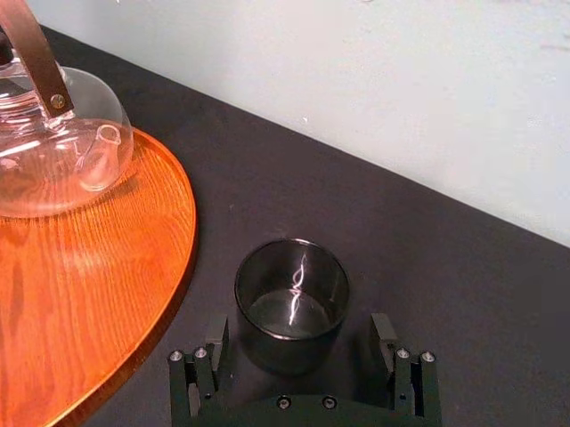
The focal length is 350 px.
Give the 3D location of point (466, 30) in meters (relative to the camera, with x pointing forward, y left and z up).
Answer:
(0.258, -0.133, 0.140)

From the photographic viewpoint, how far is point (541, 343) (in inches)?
9.49

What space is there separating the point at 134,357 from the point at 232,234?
0.118 m

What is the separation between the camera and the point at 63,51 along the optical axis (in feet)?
1.675

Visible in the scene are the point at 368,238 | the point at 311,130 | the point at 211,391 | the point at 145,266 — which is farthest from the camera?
the point at 311,130

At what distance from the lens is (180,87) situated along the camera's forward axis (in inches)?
17.90

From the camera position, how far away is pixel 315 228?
0.990 ft

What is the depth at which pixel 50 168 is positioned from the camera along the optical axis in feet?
0.828

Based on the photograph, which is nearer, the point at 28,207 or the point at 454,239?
the point at 28,207

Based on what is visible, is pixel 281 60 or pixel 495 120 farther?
pixel 281 60

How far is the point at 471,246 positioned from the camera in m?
0.297

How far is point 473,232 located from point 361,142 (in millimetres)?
140

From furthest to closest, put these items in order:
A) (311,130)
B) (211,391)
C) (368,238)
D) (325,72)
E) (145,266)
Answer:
(311,130) > (325,72) > (368,238) > (145,266) > (211,391)

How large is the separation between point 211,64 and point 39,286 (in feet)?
0.974

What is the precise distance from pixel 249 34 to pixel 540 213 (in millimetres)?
326

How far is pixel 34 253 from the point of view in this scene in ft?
0.868

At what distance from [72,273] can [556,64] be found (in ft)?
1.230

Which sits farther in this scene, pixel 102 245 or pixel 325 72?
pixel 325 72

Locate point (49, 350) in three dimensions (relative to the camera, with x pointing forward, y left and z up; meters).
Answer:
(0.217, 0.148, -0.083)

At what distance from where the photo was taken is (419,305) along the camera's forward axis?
0.843 ft

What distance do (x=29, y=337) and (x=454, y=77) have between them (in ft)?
1.180

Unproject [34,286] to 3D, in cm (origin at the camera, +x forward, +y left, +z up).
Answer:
(24.6, 17.9, -4.8)

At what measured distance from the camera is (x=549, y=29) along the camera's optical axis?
0.233 m
